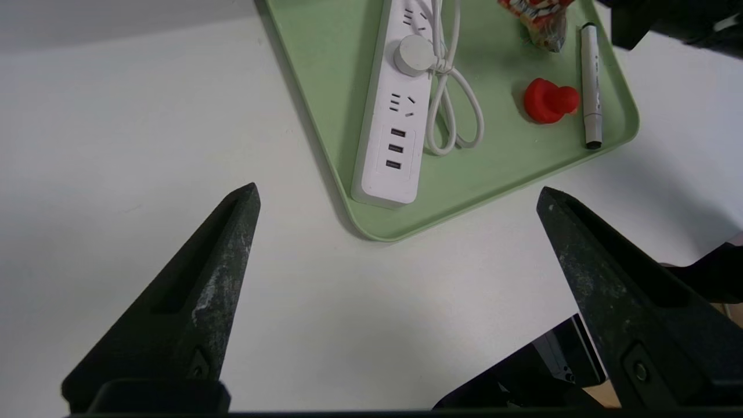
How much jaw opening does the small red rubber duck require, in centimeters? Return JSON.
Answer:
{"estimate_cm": 5.2}
